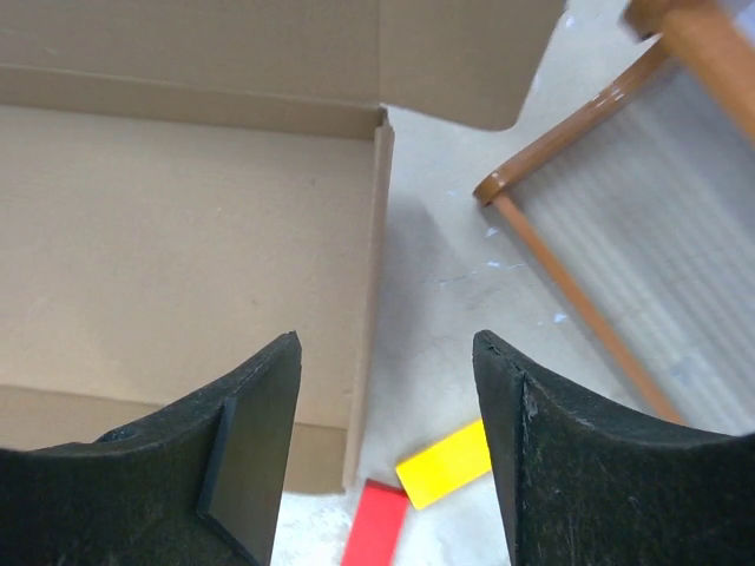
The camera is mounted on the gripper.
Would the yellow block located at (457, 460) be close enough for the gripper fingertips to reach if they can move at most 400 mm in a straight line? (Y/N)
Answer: Y.
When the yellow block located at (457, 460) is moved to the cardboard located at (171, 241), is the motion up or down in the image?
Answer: Up.
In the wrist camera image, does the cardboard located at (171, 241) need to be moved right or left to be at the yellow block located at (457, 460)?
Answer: Right.
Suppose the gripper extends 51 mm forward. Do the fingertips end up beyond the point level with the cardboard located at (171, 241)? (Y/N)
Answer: N.
